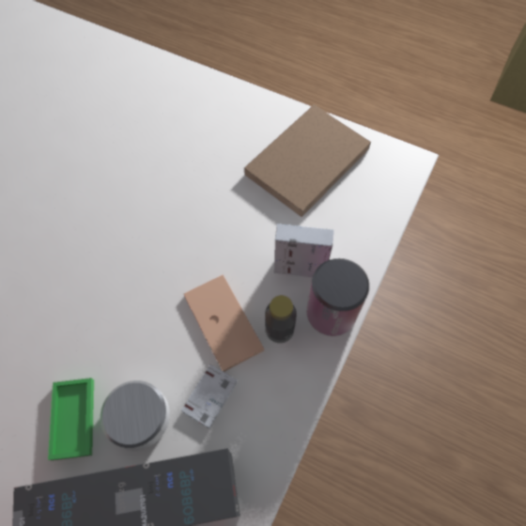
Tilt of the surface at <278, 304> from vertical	90°
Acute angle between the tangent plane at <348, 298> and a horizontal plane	0°
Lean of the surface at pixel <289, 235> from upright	90°
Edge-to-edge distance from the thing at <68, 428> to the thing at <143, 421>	0.7 inches
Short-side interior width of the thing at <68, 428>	1.6 inches
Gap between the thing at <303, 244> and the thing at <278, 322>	2.6 inches
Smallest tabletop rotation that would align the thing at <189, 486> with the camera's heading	81°
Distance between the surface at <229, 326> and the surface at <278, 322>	3.8 inches
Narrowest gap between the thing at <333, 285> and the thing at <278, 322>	0.8 inches
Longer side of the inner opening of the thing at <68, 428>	3.5 inches
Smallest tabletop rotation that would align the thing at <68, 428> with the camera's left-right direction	83°
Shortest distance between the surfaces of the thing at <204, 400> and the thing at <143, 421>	0.6 inches
